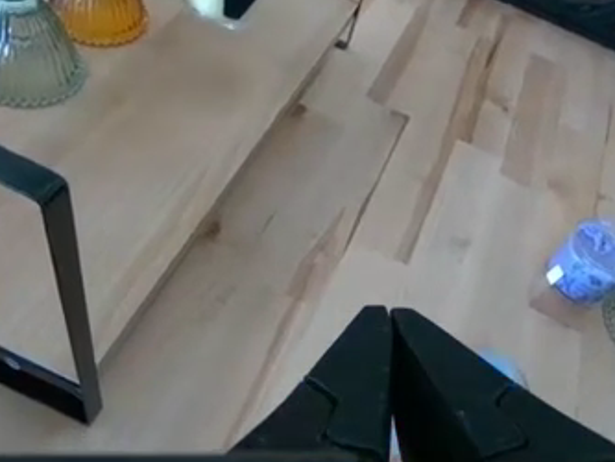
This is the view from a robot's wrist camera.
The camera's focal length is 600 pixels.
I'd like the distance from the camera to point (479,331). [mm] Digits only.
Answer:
398
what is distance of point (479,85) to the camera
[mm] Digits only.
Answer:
581
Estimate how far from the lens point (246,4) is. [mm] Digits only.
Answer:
400
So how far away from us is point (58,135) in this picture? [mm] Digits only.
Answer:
357
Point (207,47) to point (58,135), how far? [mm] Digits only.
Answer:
136
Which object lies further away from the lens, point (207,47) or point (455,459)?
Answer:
point (207,47)
